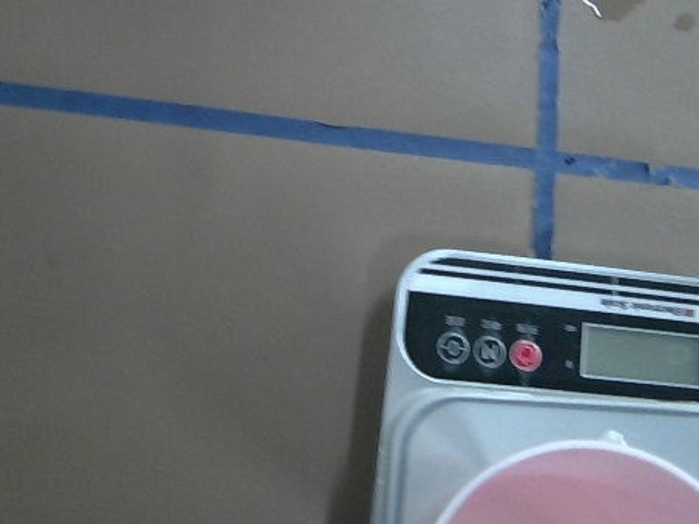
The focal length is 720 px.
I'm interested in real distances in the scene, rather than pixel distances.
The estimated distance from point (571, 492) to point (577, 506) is 0.6 cm.
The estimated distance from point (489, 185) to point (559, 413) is 10.2 cm.
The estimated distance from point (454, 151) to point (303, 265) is 8.3 cm.
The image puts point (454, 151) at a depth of 31.1 cm.
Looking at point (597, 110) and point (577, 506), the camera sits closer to point (577, 506).
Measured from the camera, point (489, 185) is 31.2 cm away.
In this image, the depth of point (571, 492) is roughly 22.7 cm.
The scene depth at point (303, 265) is 29.5 cm.
